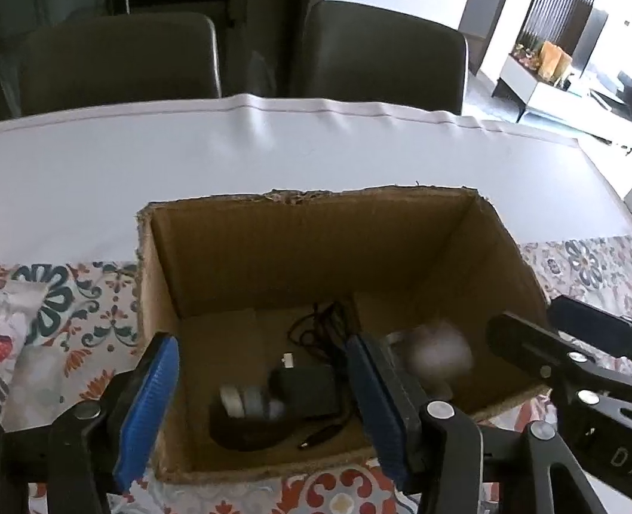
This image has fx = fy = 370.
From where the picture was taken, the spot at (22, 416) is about 22 centimeters away.
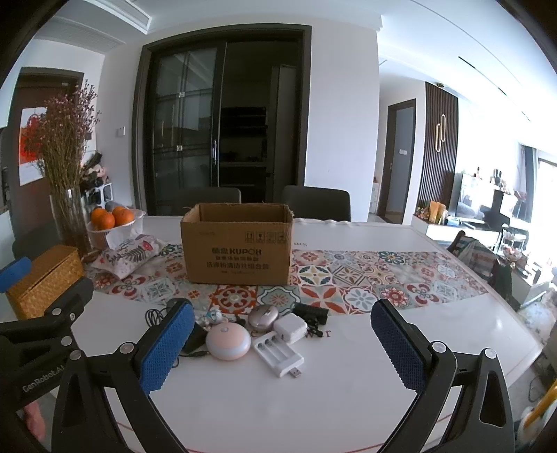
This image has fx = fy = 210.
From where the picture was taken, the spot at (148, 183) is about 172 centimeters away.
